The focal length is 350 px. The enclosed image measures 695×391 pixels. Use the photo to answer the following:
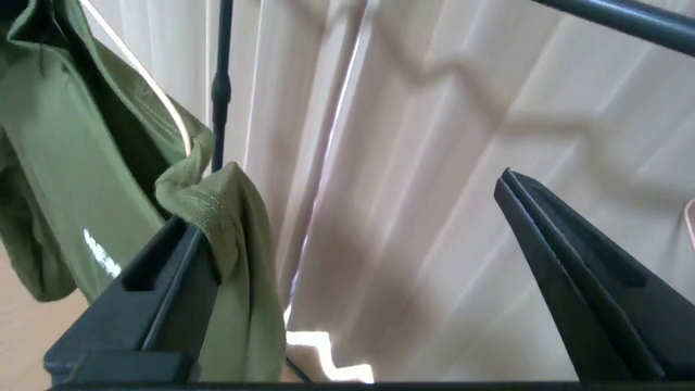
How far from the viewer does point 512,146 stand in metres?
0.544

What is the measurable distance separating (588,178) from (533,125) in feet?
0.366

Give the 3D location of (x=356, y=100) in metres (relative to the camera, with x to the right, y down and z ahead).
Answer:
(0.019, -0.175, 0.644)

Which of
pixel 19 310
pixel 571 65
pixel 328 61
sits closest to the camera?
pixel 571 65

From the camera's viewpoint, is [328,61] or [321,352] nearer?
[328,61]

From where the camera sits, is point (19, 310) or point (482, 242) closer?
point (482, 242)

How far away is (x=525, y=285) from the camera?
625 mm

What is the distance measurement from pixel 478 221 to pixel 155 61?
81.2 centimetres

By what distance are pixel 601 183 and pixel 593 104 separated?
11.8cm

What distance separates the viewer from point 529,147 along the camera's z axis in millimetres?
533

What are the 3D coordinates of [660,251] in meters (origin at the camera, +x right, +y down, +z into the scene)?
(0.439, 0.077, 0.486)

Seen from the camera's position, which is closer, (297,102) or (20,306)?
(297,102)

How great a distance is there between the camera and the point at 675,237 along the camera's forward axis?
470mm

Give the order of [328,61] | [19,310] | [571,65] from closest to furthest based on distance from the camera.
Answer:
1. [571,65]
2. [328,61]
3. [19,310]

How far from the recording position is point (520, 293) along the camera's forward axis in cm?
64.0

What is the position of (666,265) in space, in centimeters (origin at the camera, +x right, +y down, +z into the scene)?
(44.7, 9.7, 48.8)

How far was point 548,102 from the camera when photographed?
0.490 meters

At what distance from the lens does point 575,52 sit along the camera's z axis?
0.446 m

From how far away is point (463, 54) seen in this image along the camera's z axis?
514 millimetres

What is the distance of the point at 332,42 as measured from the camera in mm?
611

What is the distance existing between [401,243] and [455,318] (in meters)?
0.199

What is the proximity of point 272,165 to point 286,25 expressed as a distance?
12.45 inches

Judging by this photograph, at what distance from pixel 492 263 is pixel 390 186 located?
0.780 ft
